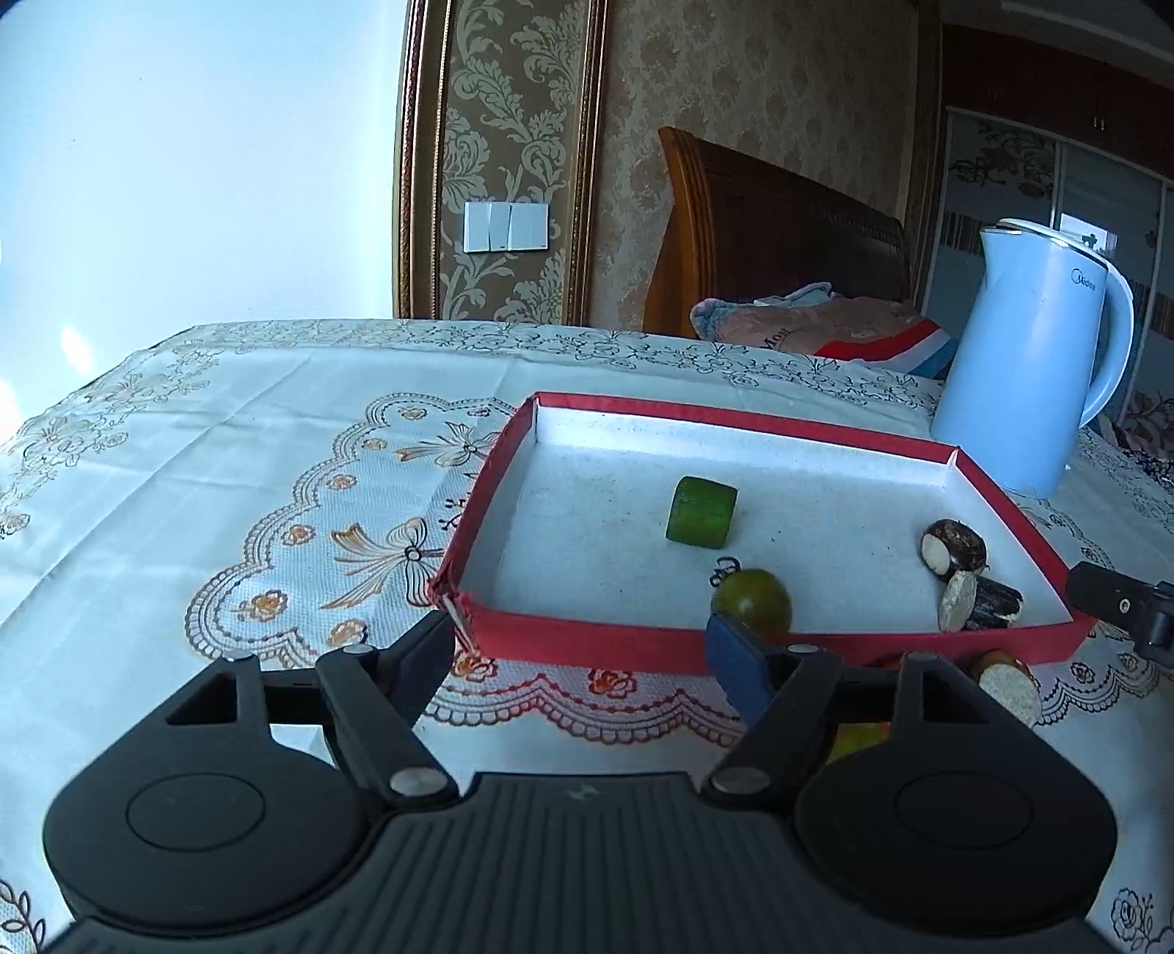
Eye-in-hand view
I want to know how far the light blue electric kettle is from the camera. 34.1 centimeters
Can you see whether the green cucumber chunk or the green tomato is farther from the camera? the green cucumber chunk
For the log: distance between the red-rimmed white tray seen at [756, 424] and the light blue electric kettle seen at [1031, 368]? 27.4 centimeters
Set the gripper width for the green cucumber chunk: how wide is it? 3.0 centimeters
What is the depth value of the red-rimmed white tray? 34.7 centimeters
